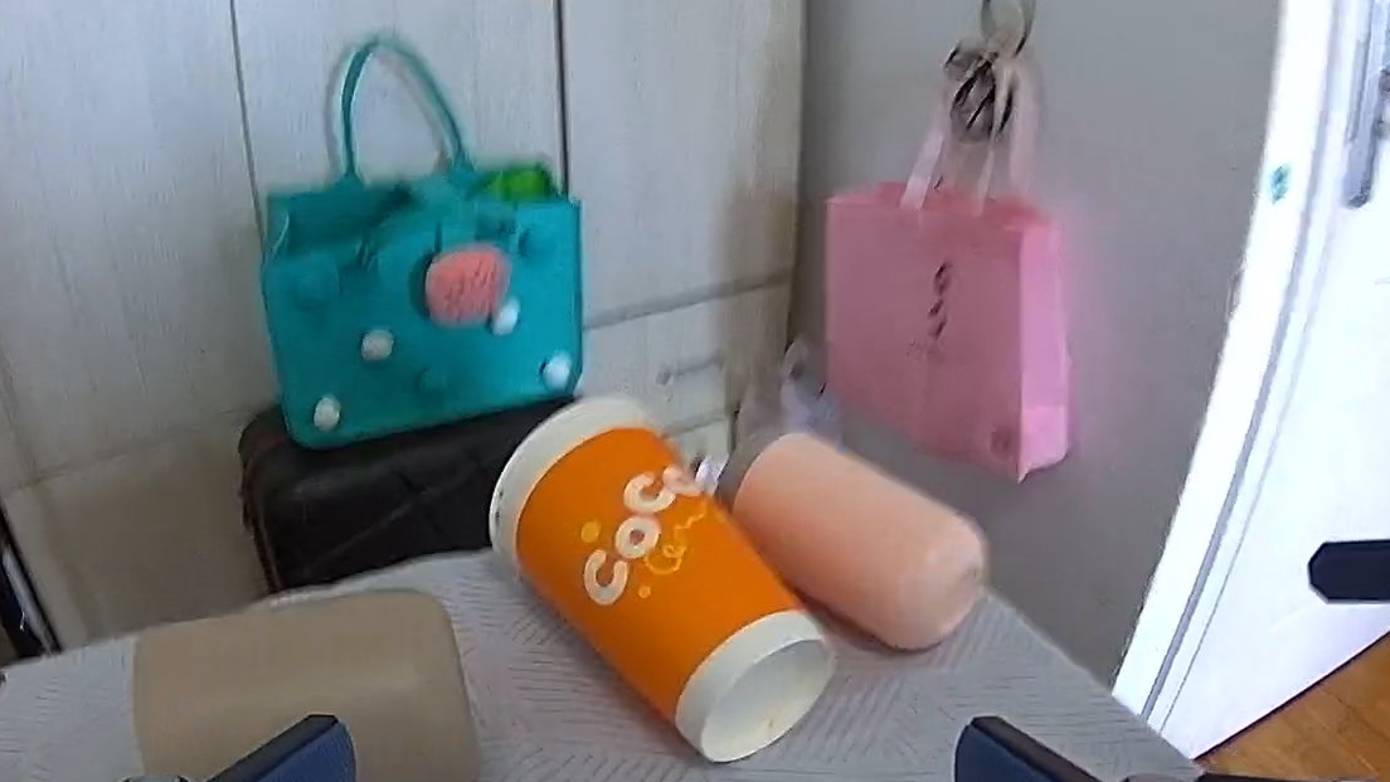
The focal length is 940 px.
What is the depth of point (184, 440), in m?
0.919
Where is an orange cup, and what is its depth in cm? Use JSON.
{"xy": [602, 515], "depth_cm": 34.3}
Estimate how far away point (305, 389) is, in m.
0.788
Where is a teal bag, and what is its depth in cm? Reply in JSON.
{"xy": [427, 299], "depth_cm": 77.7}
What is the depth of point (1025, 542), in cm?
99.9
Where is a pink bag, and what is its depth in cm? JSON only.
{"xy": [944, 282], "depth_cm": 91.6}
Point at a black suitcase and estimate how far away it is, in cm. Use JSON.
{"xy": [329, 515], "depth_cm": 82.2}
